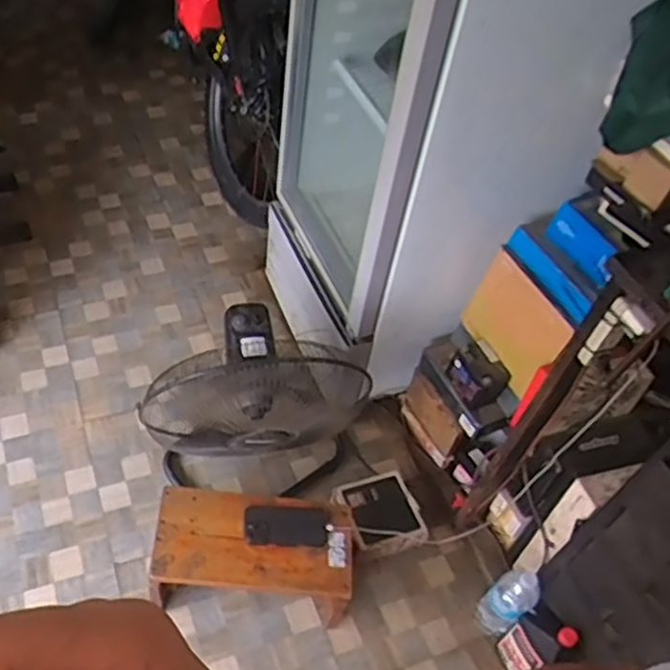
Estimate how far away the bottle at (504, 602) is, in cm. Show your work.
Edge pixels: (479, 623), (536, 576)
True size: about 15.8 cm
Size in pixels = sqrt((536 - 479)^2 + (623 - 576)^2) = 74 px
Focal length: about 700 px
Depth = focal length * true size / size in pixels = 700 * 15.8 / 74 = 149.5 cm
